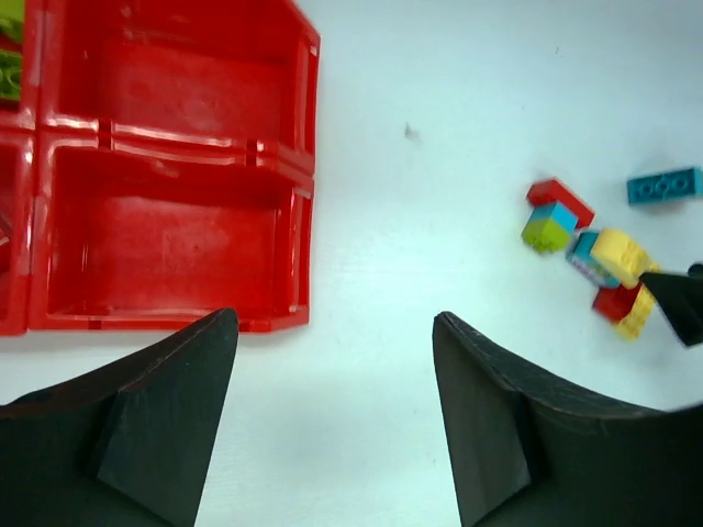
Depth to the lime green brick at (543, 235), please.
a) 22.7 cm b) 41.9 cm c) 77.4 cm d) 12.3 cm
b
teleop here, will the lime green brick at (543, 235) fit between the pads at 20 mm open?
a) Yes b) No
b
